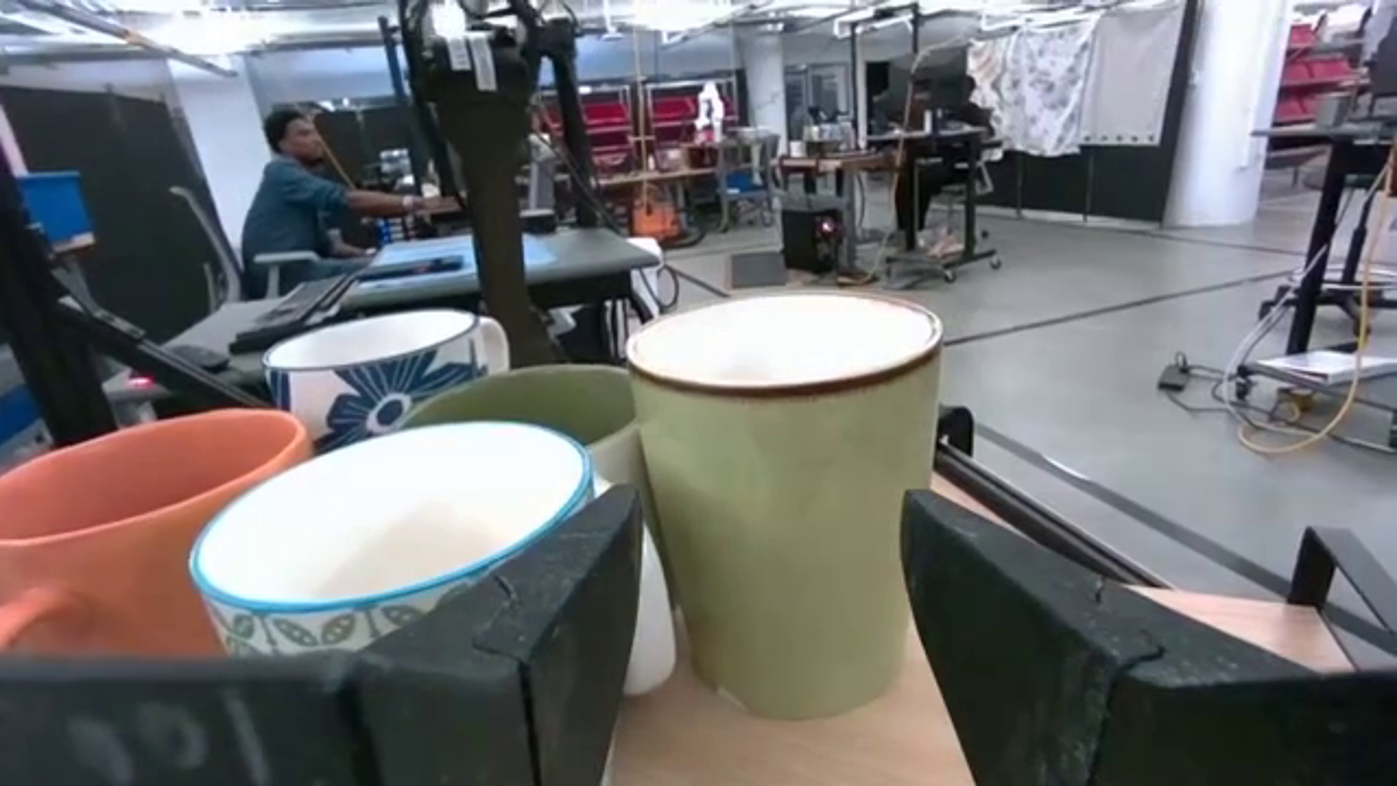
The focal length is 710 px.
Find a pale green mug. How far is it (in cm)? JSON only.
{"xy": [758, 426], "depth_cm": 17.4}
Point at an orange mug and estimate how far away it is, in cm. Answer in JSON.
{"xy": [110, 503], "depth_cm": 22.6}
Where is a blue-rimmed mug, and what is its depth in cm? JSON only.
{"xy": [337, 553], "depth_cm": 15.5}
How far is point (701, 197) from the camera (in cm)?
550.0
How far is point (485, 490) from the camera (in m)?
0.168
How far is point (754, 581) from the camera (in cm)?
20.1
